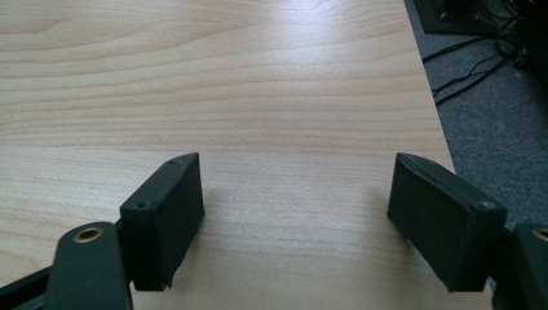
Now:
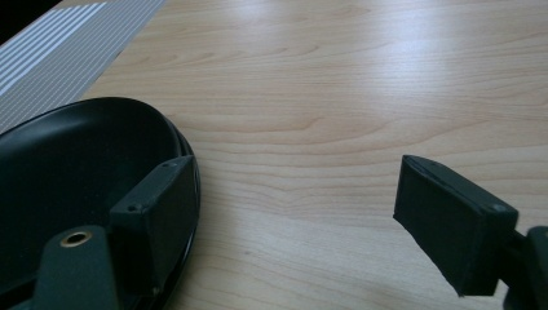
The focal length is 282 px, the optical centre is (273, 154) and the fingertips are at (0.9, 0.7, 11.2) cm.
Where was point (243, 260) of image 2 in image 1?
out of view
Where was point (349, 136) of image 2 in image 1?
[95, 40]
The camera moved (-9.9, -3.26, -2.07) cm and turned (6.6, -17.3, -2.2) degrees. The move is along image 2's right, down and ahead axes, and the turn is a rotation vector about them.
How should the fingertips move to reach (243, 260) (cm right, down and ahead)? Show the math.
Match in image 1: out of view, so can't triangulate
Depth by eye ≈ 16.5 cm
Right of the camera = (x − centre x) × depth / focal length = (243 − 273) × 16.5 / 282 = -1.8 cm
Down from the camera = (y − centre y) × depth / focal length = (260 − 154) × 16.5 / 282 = 6.2 cm
From the fingertips = (right, down, depth) − fingertips = (-1.8, 6.2, 16.5) − (0.9, 0.7, 11.2) = (-2.7, 5.5, 5.3) cm
Between the fingers? no
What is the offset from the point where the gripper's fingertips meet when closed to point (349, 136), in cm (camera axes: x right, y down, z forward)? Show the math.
Match in image 1: (95, 40)
Lens distortion: small
With the camera's turn undone = (95, 40) rotated by (-6.6, 17.3, 2.2) degrees = (205, 83)
Disparity in x = 205 − 349 = -144 px
Pixels from centre = 205 − 273 = -68 px
Depth = (focal length × move right − pixels from centre × move ahead) / disparity = (282 × (-9.9) − (-68) × (-2.07)) / (-144) = (-2791.8 − 140.76) / (-144) = -2932.56 / (-144) = 20.4 cm
Right of the camera = (x − centre x) × depth / focal length = (349 − 273) × 20.4 / 282 = 5.5 cm
Down from the camera = (y − centre y) × depth / focal length = (136 − 154) × 20.4 / 282 = -1.3 cm
From the fingertips = (right, down, depth) − fingertips = (5.5, -1.3, 20.4) − (0.9, 0.7, 11.2) = (4.6, -2.0, 9.2) cm
Between the fingers? no
